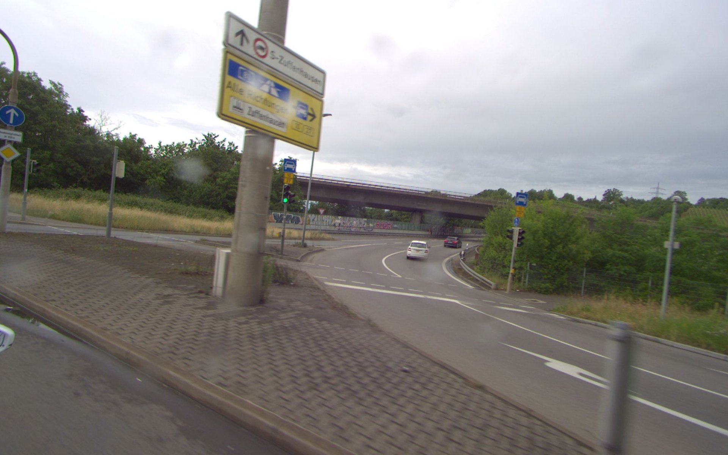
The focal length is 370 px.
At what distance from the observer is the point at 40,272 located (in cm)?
669

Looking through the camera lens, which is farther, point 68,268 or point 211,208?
point 211,208

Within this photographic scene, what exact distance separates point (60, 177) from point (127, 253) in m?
37.5

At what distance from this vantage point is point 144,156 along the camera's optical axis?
42983mm

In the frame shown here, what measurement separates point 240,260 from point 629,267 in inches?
691

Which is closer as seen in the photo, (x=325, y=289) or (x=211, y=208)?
(x=325, y=289)

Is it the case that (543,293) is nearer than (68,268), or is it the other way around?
(68,268)

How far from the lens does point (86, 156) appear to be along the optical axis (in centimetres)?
3875

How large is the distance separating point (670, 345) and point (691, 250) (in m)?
8.44

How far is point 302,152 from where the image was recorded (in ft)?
57.6

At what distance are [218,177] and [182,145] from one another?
64.1ft

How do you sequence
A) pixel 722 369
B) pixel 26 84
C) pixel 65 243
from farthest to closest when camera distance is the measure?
pixel 26 84 > pixel 65 243 > pixel 722 369

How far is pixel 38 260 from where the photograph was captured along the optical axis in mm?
7753

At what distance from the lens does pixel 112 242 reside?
12.5 meters

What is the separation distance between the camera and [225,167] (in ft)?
162

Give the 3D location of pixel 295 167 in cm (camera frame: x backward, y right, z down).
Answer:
(-1752, -329, -316)

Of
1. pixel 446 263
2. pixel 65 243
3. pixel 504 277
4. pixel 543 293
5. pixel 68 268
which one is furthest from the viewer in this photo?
pixel 446 263

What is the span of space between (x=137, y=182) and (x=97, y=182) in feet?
13.3

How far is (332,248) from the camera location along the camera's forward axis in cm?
2815

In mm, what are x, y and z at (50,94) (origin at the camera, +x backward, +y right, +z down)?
(-42746, -35994, -15678)

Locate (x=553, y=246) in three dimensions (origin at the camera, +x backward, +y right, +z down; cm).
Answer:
(-1874, 939, 43)

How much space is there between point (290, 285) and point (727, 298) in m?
18.9

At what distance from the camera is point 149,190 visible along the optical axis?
4320 cm
